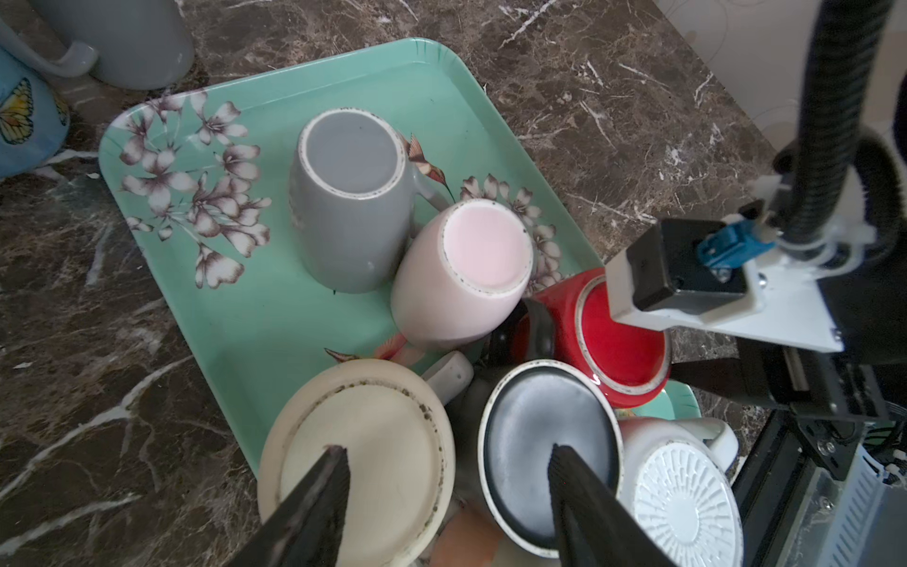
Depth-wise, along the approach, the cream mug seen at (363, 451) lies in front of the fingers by 0.9 inches.
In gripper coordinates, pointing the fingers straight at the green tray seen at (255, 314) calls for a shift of 5.3 inches to the left and 1.2 inches down.
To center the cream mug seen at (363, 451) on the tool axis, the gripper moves 1.4 inches to the left and 1.0 inches down.
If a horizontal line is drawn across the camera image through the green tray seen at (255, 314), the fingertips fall below it.
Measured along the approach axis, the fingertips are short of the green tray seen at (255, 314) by 4.9 inches.
